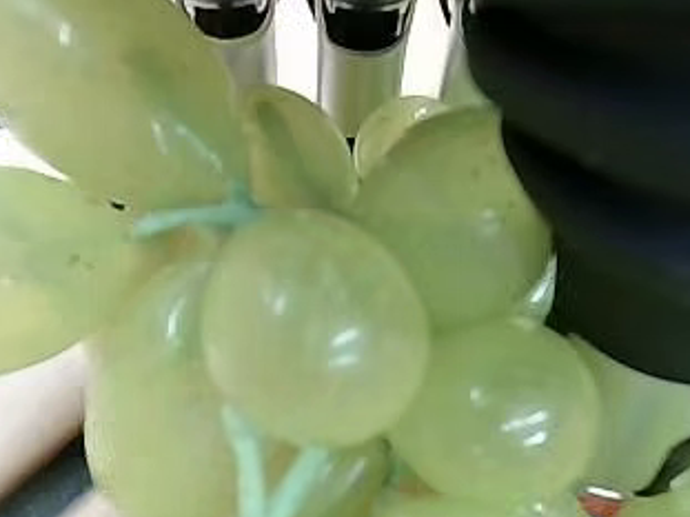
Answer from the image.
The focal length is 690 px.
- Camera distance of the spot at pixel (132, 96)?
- 8.4 cm.
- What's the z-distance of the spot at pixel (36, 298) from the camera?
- 8.1 cm.
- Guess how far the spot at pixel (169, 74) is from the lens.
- 8.7 cm.
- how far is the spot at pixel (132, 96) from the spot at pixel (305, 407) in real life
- 4.1 cm.
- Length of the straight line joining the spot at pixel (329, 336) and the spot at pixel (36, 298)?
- 3.6 cm.
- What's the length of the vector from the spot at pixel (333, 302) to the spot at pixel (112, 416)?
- 3.6 cm.
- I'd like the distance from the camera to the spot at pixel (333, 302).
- 7.2 cm.
